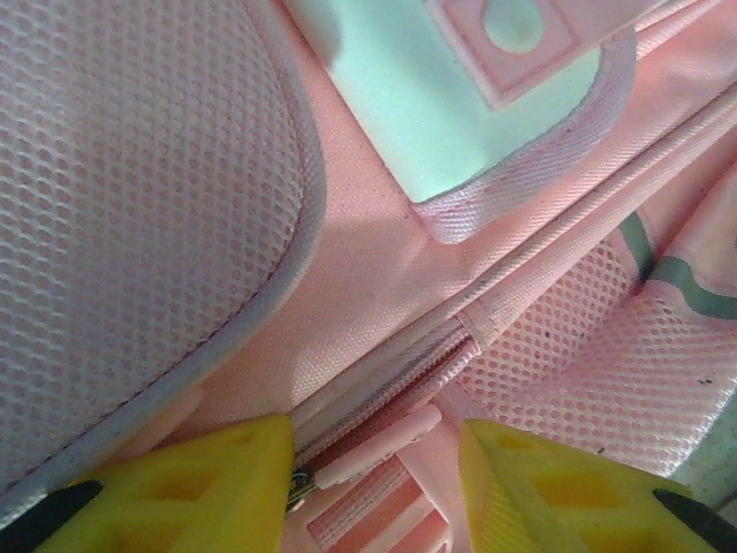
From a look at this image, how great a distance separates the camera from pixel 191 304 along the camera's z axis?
0.236 feet

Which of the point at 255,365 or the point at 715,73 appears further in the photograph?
the point at 715,73

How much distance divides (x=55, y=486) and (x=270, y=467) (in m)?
0.031

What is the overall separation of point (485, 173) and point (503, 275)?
0.080 ft

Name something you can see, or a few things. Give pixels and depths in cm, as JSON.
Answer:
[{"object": "student bag", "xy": [380, 288], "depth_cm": 9.4}]

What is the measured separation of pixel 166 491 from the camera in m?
0.066

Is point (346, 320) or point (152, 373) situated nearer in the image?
point (152, 373)

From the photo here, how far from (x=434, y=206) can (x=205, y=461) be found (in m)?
0.062

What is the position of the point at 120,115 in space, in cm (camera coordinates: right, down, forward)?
(-3.7, -2.4, 6.6)

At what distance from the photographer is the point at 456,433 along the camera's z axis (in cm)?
10.1

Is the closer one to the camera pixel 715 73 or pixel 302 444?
pixel 302 444

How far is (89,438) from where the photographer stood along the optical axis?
2.58 inches

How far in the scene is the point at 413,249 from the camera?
9.7 cm

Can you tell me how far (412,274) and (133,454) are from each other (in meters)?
0.061

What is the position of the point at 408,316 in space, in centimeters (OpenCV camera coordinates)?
(0.8, 0.9, 9.5)

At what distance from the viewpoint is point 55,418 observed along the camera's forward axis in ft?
0.209

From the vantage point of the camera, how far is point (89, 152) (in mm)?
64

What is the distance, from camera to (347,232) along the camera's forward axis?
0.092m
